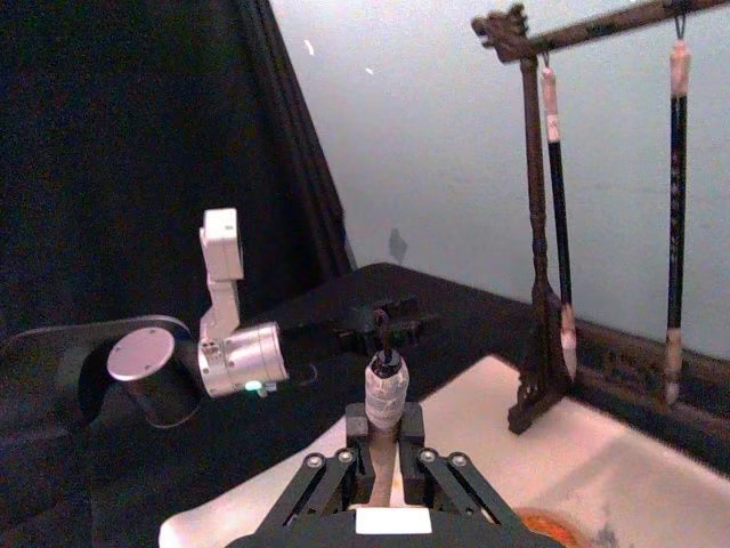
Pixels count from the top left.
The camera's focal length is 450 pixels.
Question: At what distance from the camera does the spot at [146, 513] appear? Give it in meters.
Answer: About 0.454 meters from the camera.

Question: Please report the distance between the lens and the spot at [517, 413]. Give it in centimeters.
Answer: That's 42.7 centimeters.

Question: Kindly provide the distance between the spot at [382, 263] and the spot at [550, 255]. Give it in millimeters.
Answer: Estimated: 421 millimeters.

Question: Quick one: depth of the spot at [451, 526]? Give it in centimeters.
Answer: 9.3 centimeters.

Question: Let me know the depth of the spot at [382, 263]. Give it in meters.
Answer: It's about 0.959 meters away.

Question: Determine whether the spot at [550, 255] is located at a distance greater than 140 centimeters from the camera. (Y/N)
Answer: N

